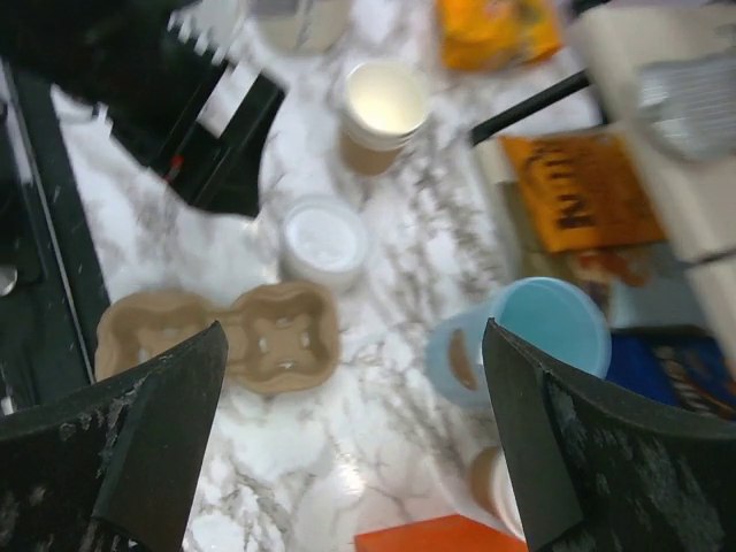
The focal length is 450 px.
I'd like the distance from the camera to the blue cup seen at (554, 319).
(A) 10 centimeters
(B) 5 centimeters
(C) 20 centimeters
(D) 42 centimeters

(D)

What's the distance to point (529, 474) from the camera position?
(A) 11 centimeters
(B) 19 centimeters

(A)

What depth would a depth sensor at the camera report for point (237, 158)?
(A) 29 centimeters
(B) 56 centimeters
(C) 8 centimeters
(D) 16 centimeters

(A)

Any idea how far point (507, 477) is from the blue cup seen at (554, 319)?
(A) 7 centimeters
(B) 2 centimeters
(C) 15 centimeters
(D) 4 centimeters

(C)

